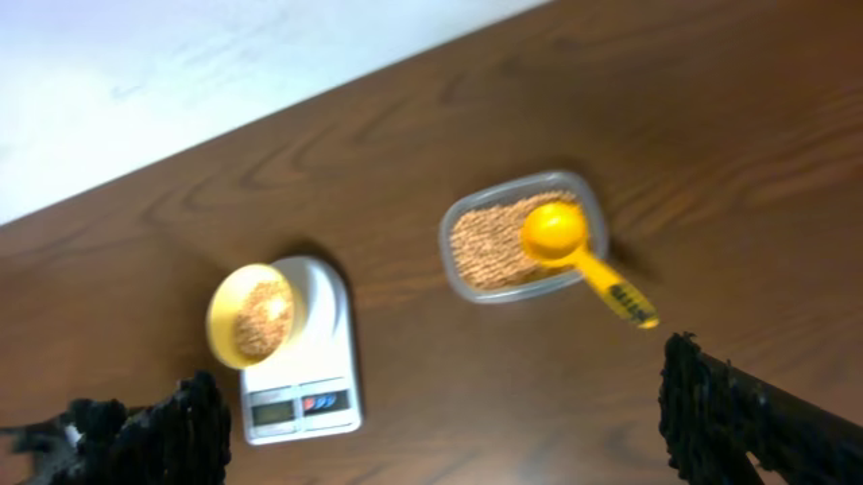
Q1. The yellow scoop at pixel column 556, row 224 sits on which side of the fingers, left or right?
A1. Right.

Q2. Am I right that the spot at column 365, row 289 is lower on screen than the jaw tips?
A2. No.

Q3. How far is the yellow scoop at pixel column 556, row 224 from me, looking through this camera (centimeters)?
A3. 44.9 cm.

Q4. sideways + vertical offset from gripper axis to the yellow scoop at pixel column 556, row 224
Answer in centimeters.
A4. 12.9 cm to the right, 10.0 cm down.

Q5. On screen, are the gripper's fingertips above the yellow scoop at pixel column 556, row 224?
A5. No.

